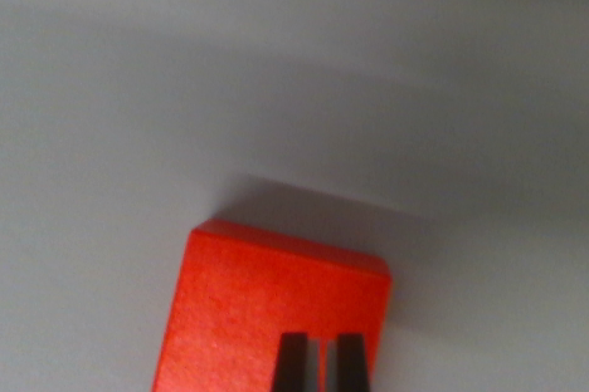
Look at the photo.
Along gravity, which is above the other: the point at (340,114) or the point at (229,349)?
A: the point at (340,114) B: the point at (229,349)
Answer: B: the point at (229,349)
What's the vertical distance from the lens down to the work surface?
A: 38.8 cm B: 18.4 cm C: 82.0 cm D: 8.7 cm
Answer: B: 18.4 cm
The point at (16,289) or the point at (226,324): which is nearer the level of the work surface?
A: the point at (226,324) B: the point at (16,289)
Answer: B: the point at (16,289)
